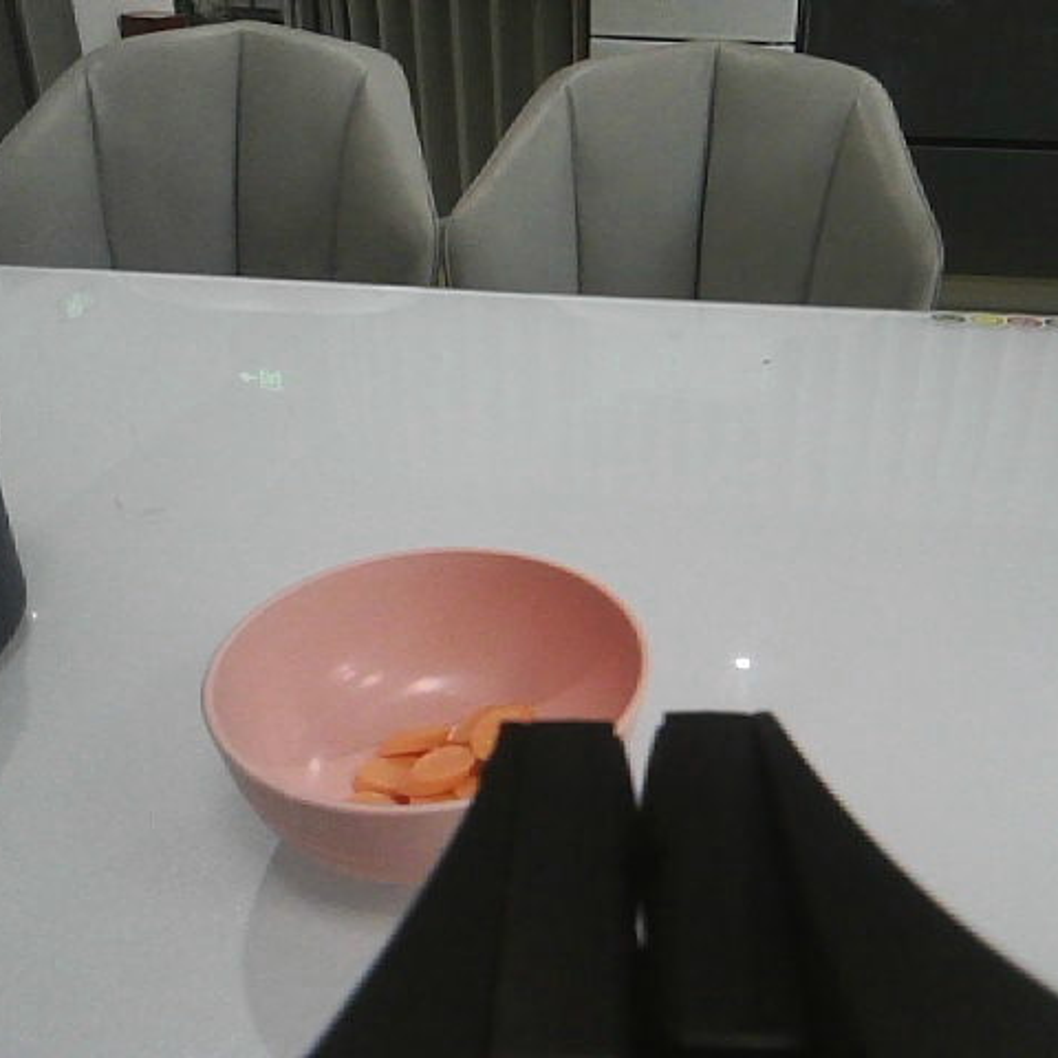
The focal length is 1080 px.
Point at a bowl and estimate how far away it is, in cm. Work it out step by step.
Pixel: (386, 644)
Endpoints: (252, 806), (576, 573)
Size in pixels = sqrt((576 - 252)^2 + (806 - 573)^2) = 399 px
Physical size ≈ 13.2 cm
Depth = focal length * physical size / size in pixels = 1080 * 13.2 / 399 = 35.7 cm
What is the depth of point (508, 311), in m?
0.812
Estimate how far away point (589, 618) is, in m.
0.377
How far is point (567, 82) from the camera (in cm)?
105.2
